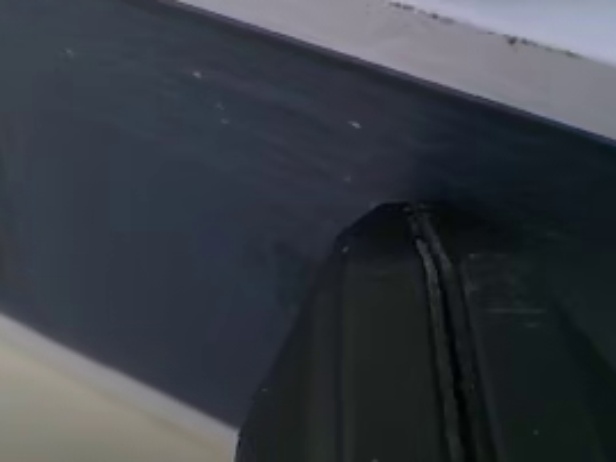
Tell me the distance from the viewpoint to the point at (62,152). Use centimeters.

12.9 centimeters

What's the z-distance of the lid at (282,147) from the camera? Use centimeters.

10.8 centimeters

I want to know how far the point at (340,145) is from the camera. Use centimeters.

10.3 centimeters

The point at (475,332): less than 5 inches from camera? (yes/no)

yes

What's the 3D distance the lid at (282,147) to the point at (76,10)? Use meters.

0.032 meters

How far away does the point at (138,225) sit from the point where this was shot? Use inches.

5.1 inches

